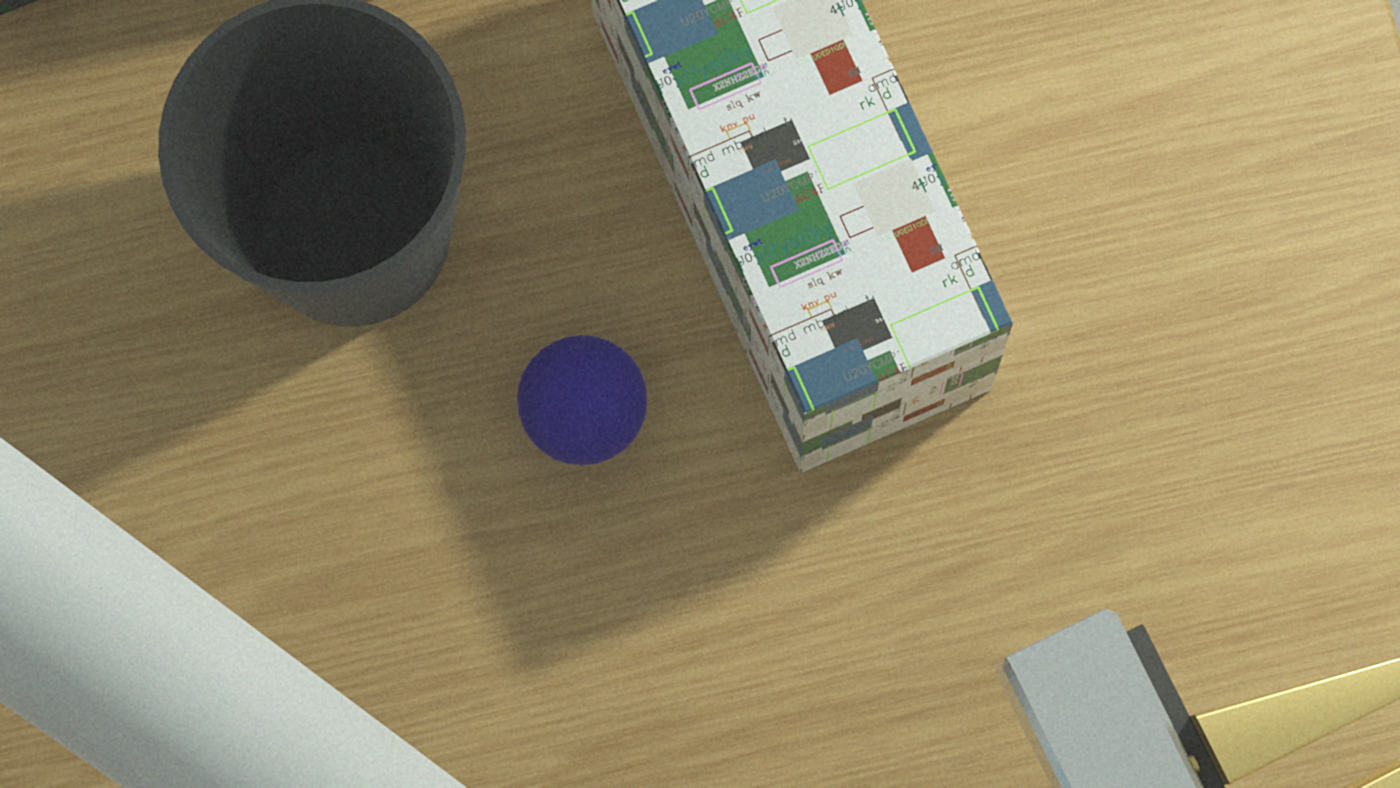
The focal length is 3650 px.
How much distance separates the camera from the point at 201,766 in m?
0.867

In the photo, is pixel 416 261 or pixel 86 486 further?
pixel 86 486

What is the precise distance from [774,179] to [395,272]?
0.366ft

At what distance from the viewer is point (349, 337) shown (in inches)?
44.85

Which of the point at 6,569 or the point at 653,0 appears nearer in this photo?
the point at 6,569

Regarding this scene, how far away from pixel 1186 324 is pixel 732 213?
173 mm

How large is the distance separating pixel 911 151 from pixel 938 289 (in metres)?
0.041

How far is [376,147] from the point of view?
1147 mm

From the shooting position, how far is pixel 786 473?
1.129m

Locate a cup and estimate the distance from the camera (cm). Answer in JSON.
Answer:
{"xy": [317, 156], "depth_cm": 114.6}

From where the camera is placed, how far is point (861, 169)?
3.427 ft

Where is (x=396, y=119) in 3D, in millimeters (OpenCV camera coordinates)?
(-93, -84, 1117)

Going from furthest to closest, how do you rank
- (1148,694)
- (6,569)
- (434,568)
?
1. (434,568)
2. (1148,694)
3. (6,569)

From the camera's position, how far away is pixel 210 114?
107.2 cm

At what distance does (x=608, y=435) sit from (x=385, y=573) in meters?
0.085

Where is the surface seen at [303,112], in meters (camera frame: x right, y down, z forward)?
(-0.122, -0.086, 1.118)

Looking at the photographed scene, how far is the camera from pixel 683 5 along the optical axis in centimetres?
105.5

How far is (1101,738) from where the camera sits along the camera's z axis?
99.0 cm
